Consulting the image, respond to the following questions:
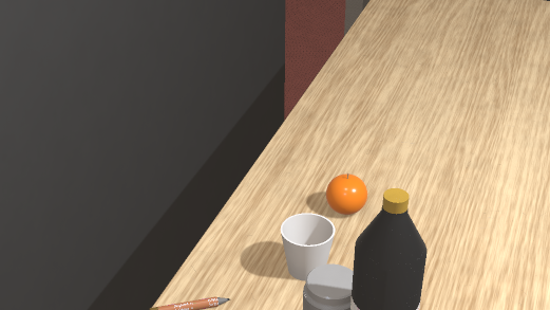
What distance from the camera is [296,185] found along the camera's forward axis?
5.051 ft

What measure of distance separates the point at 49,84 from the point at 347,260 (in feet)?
1.947

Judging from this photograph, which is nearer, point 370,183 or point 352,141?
point 370,183

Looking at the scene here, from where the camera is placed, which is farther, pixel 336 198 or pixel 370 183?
pixel 370 183

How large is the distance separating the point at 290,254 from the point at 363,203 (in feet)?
0.690

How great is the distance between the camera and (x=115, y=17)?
163.3 centimetres

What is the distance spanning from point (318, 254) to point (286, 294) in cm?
8.1

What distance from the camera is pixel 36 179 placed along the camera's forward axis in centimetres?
147.2

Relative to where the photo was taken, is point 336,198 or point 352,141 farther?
point 352,141

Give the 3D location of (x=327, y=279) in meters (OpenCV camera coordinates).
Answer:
(0.072, 0.171, 1.142)

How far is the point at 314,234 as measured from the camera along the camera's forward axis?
1.343 m

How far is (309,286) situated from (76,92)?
0.652 m

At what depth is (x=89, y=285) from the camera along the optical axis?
1.724 m

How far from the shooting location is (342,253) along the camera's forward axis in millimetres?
1374

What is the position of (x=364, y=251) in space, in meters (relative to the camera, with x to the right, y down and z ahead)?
(0.107, 0.115, 0.996)

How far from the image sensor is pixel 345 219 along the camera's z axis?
145.2 centimetres

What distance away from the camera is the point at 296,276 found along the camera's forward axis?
1.317 meters
